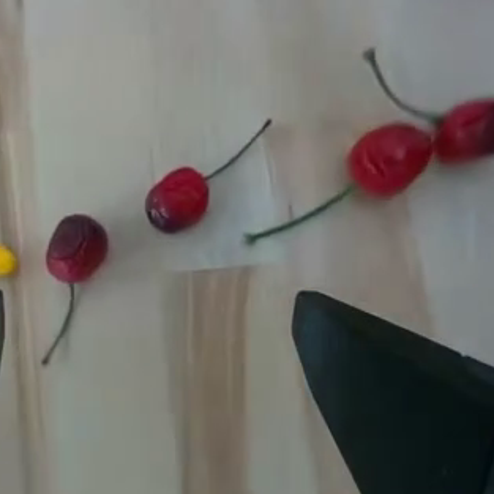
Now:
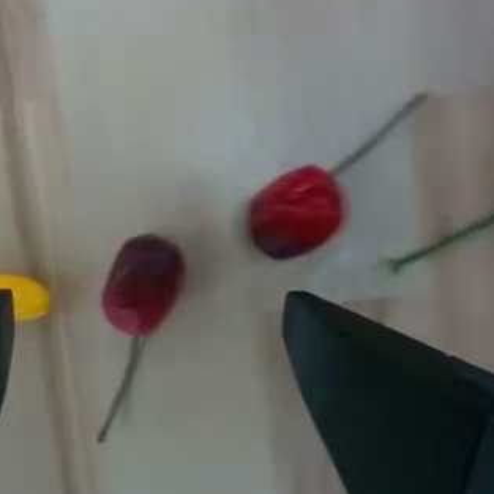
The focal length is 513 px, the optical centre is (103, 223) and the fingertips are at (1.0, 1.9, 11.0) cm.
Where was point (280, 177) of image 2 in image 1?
[166, 175]
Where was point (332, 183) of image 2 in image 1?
[200, 178]
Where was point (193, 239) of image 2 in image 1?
[115, 221]
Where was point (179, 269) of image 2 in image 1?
[100, 238]
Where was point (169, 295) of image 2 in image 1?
[94, 257]
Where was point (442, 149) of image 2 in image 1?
[287, 159]
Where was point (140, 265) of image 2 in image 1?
[69, 231]
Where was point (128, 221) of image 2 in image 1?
[71, 208]
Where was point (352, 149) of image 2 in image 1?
[227, 159]
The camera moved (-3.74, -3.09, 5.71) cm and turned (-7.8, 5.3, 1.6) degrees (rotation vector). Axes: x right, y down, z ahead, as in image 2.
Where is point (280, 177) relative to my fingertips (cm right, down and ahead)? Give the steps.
Same point in image 1: (166, 175)
Lens distortion: small
Corrected for the turn = (166, 175) rotated by (7.8, -5.3, -1.6) degrees = (117, 103)
Shift in x = 117 - 280 = -163 px
Pixels from centre = 117 - 103 = 14 px
Depth = (focal length × move right - pixels from centre × move ahead) / shift = (513 × (-3.74) - 14 × 5.71) / (-163) = (-1918.62 - 79.94) / (-163) = -1998.56 / (-163) = 12.3 cm
Right of the camera = (x - centre x) × depth / focal length = (280 - 103) × 12.3 / 513 = 4.2 cm
Down from the camera = (y - centre y) × depth / focal length = (177 - 223) × 12.3 / 513 = -1.1 cm
Offset = (right, down, depth) - fingertips = (4.2, -1.1, 12.3) - (1.0, 1.9, 11.0) = (3.2, -3.0, 1.3) cm
Between the fingers? no
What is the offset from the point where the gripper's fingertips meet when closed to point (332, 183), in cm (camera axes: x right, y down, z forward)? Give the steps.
Same point in image 1: (200, 178)
Lens distortion: small
Corrected for the turn = (200, 178) rotated by (7.8, -5.3, -1.6) degrees = (151, 105)
Shift in x = 151 - 332 = -181 px
Pixels from centre = 151 - 103 = 48 px
Depth = (focal length × move right - pixels from centre × move ahead) / shift = (513 × (-3.74) - 48 × 5.71) / (-181) = (-1918.62 - 274.08) / (-181) = -2192.7 / (-181) = 12.1 cm
Right of the camera = (x - centre x) × depth / focal length = (332 - 103) × 12.1 / 513 = 5.4 cm
Down from the camera = (y - centre y) × depth / focal length = (183 - 223) × 12.1 / 513 = -0.9 cm
Offset = (right, down, depth) - fingertips = (5.4, -0.9, 12.1) - (1.0, 1.9, 11.0) = (4.4, -2.8, 1.1) cm
Between the fingers? no
